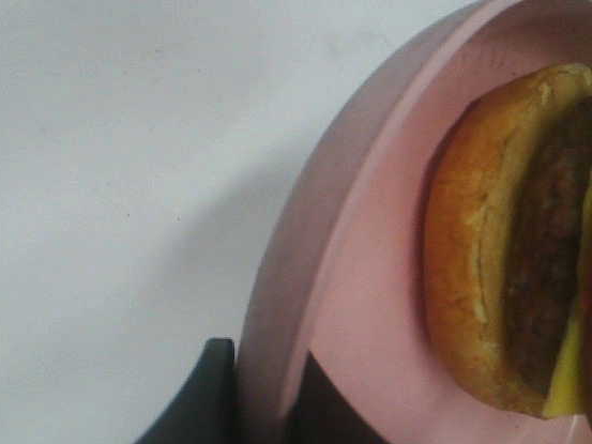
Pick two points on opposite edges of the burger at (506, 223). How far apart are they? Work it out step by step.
Real size ≈ 8.5 cm
Edge pixels: (502, 410), (510, 83)
Size in pixels = sqrt((510 - 502)^2 + (410 - 83)^2) = 327 px
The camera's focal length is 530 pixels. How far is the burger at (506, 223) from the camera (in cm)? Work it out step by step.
Depth = focal length * real size / size in pixels = 530 * 8.5 / 327 = 13.8 cm
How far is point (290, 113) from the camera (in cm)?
32.9
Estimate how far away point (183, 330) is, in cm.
29.6
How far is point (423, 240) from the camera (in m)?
0.15
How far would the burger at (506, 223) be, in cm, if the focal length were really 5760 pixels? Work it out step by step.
Depth = focal length * real size / size in pixels = 5760 * 8.5 / 327 = 149.7 cm
